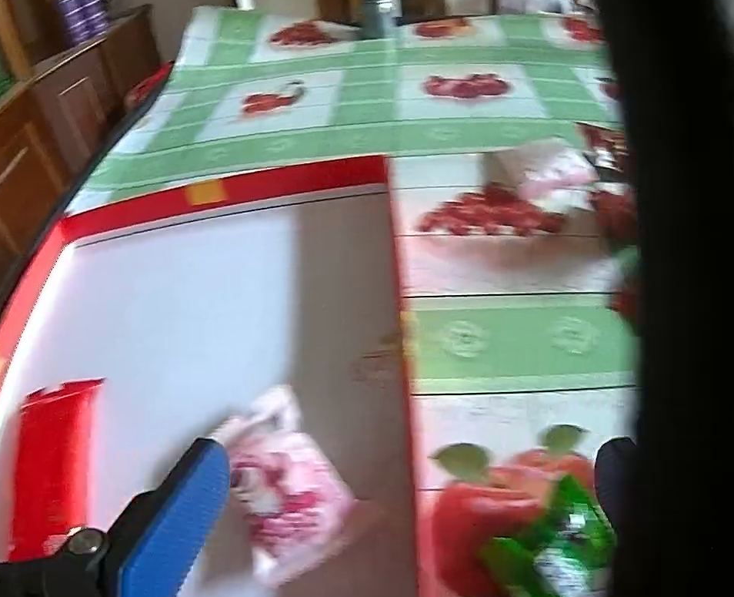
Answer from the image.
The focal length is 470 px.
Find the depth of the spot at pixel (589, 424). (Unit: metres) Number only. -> 0.19
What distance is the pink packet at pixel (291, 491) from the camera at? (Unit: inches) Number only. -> 6
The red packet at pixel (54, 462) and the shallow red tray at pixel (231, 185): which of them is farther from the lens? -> shallow red tray
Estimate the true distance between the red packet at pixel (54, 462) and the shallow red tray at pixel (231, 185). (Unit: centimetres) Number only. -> 20
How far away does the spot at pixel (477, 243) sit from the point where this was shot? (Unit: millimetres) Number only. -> 272
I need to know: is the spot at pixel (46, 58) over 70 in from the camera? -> no
